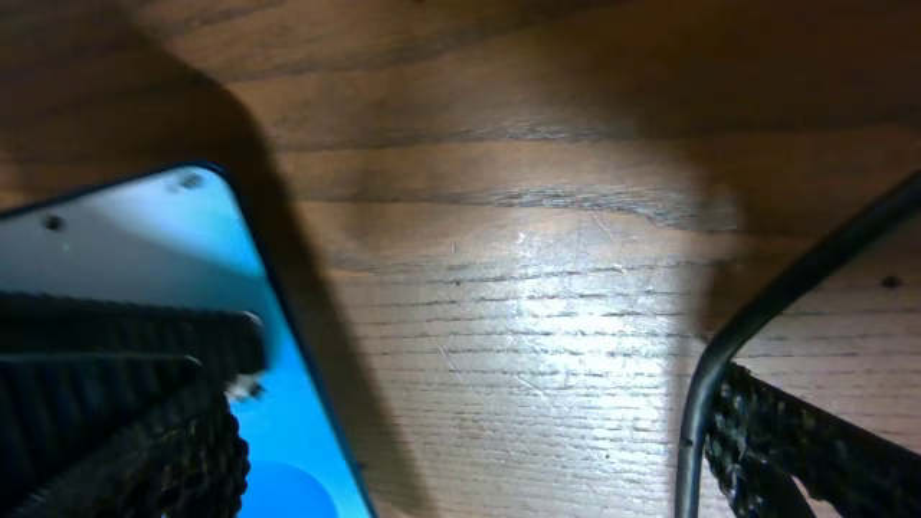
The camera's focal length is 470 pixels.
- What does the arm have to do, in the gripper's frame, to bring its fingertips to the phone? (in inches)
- left 2.9 inches / up 1.1 inches / forward 1.2 inches
